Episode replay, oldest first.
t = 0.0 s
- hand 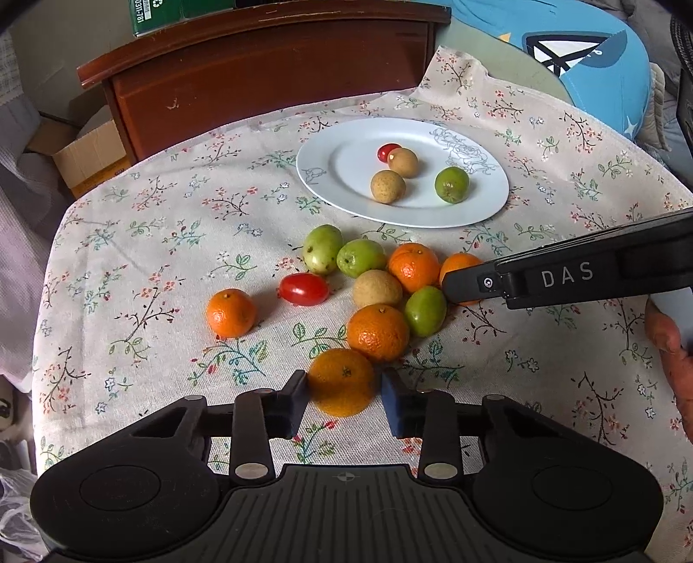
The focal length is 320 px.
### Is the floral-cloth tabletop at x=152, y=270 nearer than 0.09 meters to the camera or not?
no

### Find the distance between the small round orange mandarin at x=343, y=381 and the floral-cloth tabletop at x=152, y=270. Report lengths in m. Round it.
0.19

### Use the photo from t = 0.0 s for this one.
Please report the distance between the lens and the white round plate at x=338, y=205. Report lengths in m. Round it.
0.24

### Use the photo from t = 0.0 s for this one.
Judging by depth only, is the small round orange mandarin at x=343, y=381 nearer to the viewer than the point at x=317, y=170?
yes

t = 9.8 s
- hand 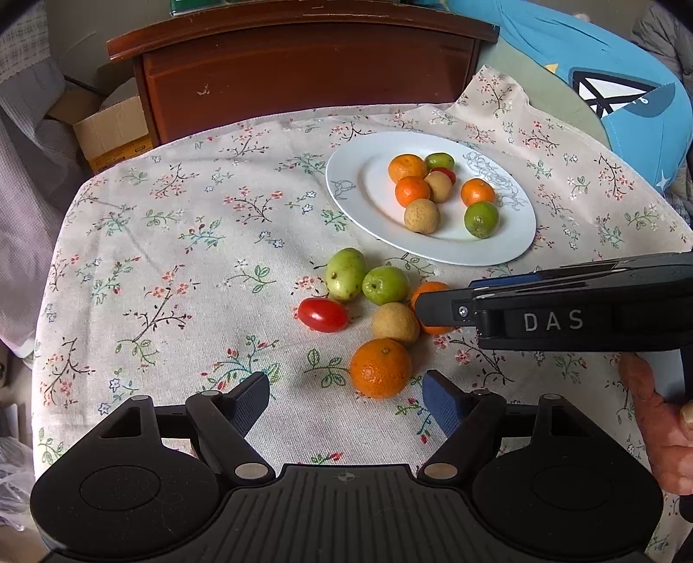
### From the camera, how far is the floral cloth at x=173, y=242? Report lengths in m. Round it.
0.24

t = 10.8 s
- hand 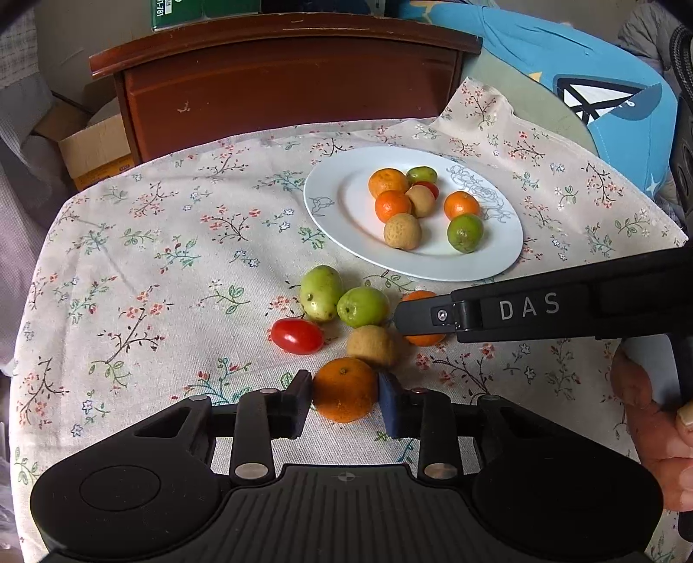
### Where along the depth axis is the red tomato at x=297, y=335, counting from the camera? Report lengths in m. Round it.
0.18

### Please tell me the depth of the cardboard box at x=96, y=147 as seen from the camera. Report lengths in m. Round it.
0.33

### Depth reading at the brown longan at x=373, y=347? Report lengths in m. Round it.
0.17

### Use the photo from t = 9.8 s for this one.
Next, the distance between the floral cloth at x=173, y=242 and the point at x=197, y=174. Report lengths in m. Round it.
0.10

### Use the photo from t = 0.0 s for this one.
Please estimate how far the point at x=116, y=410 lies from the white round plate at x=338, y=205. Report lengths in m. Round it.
0.21

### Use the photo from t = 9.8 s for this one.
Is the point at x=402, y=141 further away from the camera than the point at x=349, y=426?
yes

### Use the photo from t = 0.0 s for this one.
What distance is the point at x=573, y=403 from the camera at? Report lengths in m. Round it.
0.15

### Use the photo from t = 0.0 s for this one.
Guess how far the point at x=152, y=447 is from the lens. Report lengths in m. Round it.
0.06

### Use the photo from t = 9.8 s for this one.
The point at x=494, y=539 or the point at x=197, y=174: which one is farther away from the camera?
point at x=197, y=174

